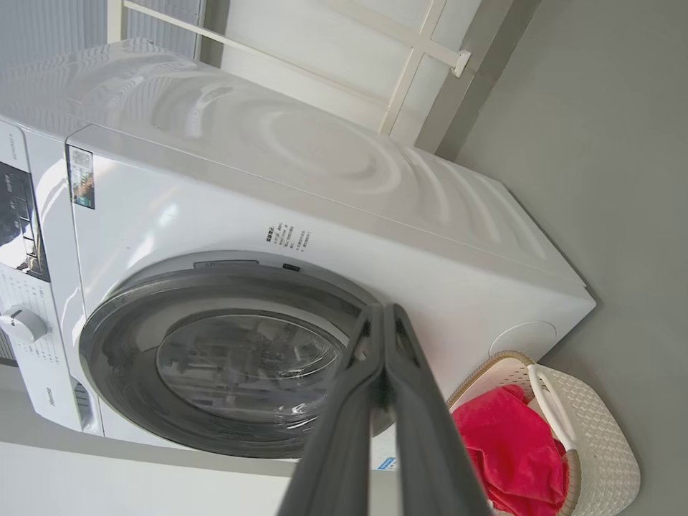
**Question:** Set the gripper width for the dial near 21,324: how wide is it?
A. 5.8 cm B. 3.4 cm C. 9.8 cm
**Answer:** A.

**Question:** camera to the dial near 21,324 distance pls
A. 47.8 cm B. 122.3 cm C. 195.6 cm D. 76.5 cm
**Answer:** A.

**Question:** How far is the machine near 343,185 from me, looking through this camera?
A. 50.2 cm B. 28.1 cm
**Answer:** A.

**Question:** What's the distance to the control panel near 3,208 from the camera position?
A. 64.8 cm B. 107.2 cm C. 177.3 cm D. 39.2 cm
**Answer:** D.

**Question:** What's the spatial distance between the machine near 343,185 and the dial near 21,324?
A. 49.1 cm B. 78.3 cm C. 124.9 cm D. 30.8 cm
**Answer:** A.

